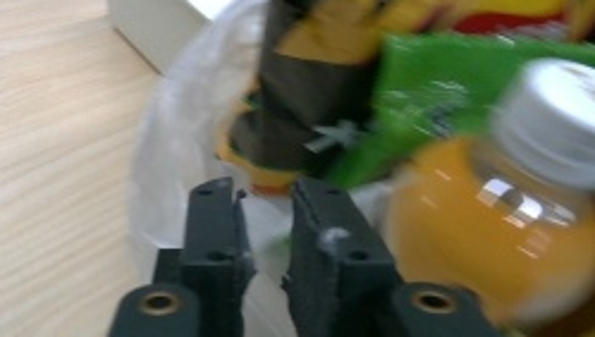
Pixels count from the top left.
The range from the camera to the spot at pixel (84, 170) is two hundred ninety-three millimetres.
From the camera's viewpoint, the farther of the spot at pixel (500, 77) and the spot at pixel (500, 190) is the spot at pixel (500, 77).
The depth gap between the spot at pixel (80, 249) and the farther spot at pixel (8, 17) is one hundred twenty-six millimetres.
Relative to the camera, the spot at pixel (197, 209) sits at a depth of ninety-three millimetres.
